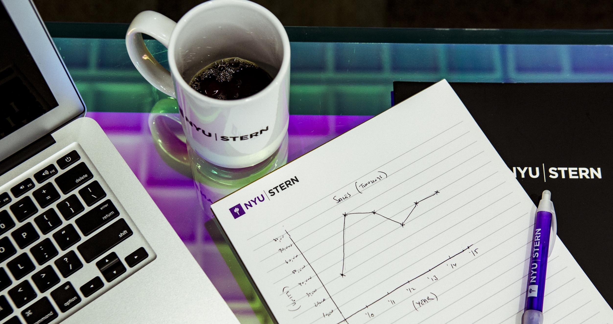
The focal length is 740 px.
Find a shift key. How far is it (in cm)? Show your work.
Pixel: (104, 240)
Edge pixels: (81, 255), (127, 225)
Size in pixels = sqrt((127 - 81)**2 + (255 - 225)**2) = 55 px
Actual size ~ 3.9 cm
Distance from the camera = focal length * actual size / size in pixels = 740 * 3.9 / 55 = 52.5 cm
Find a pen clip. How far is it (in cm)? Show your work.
Pixel: (553, 230)
Edge pixels: (550, 255), (553, 202)
Size in pixels = sqrt((553 - 550)**2 + (255 - 202)**2) = 53 px
Actual size ~ 3.8 cm
Distance from the camera = focal length * actual size / size in pixels = 740 * 3.8 / 53 = 53.1 cm
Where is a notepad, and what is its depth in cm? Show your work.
Pixel: (399, 227)
Edge pixels: (212, 206), (567, 252)
Size in pixels = sqrt((567 - 212)**2 + (252 - 206)**2) = 358 px
Actual size ~ 26.0 cm
Distance from the camera = focal length * actual size / size in pixels = 740 * 26.0 / 358 = 53.7 cm
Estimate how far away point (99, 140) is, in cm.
56.2
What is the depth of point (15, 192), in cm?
52.9
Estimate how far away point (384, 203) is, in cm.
55.0
